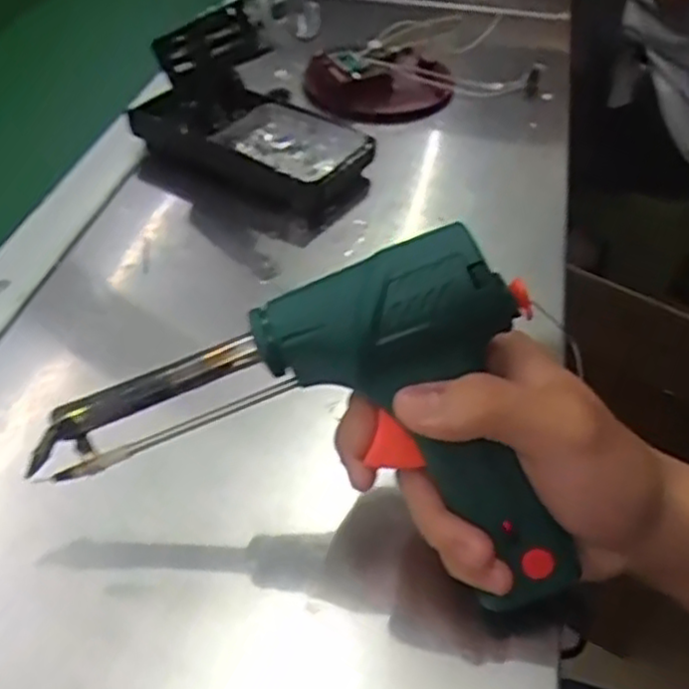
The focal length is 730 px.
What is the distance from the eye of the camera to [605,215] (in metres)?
1.181

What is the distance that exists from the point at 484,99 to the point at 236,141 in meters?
0.210

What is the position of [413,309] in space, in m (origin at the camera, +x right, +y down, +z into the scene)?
(0.023, -0.012, 0.248)

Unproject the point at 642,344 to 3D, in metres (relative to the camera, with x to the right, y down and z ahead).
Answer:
(0.402, 0.001, 0.989)

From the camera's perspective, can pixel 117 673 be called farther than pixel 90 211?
No

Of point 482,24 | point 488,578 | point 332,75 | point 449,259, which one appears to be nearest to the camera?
point 449,259

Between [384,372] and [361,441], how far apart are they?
33 millimetres

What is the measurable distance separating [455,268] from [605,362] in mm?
867

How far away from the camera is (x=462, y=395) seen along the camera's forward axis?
249 mm

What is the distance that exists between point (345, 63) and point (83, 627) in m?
0.459

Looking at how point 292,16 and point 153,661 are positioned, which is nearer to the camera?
point 153,661

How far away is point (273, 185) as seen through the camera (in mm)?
478

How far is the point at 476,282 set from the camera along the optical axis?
248 mm

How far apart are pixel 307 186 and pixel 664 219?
0.865 metres

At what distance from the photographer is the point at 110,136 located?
52.6 centimetres

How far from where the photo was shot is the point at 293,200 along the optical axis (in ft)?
1.565

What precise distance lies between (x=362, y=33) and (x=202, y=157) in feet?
1.045

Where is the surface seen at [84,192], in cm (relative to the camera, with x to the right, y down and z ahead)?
(-17.8, -10.4, 50.0)

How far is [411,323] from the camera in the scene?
0.248m

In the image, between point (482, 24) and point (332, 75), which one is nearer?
point (332, 75)

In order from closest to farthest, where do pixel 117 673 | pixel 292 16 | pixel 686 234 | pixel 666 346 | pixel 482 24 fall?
pixel 117 673
pixel 292 16
pixel 482 24
pixel 666 346
pixel 686 234

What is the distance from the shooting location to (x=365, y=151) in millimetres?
498

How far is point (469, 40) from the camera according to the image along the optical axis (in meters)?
0.698
